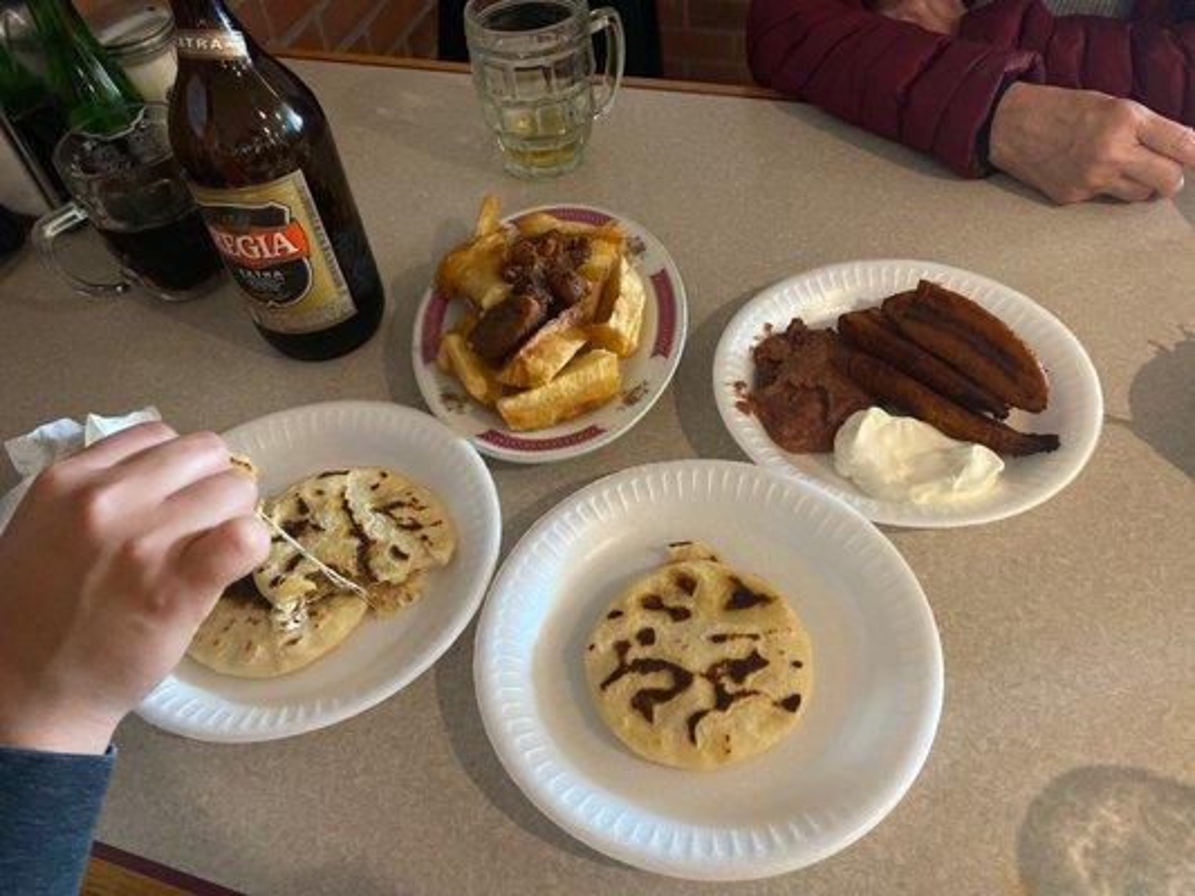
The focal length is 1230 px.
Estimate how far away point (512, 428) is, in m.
0.690
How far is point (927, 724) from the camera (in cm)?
55.9
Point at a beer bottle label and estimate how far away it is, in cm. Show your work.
Location: (279, 254)
Endpoints: (234, 189), (328, 325)
Size in the image = √((328 − 234)² + (325 − 189)²) = 165 px
Actual size ≈ 9.0 cm
Depth = focal length × actual size / size in the image = 1230 × 9.0 / 165 = 67.1 cm
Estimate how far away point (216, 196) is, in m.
0.646
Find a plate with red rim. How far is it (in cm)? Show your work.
Location: (633, 368)
Endpoints: (440, 420), (684, 296)
Size in the image = √((684 − 440)² + (420 − 296)²) = 274 px
Actual size ≈ 15.7 cm
Depth = focal length × actual size / size in the image = 1230 × 15.7 / 274 = 70.5 cm
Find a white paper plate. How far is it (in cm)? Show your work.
Location: (765, 789)
Endpoints: (478, 632), (940, 708)
Size in the image = √((940 − 478)² + (708 − 632)²) = 468 px
Actual size ≈ 22.5 cm
Depth = focal length × actual size / size in the image = 1230 × 22.5 / 468 = 59.1 cm
